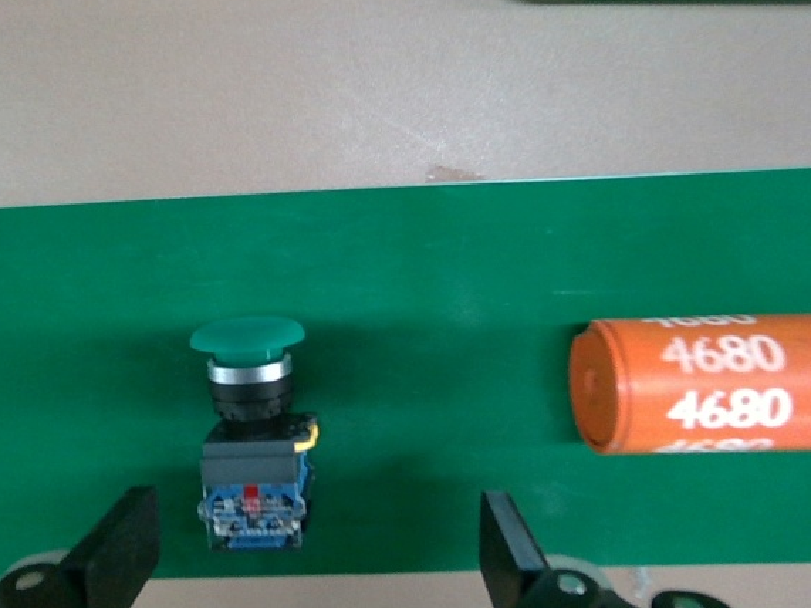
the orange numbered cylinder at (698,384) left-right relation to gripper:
right
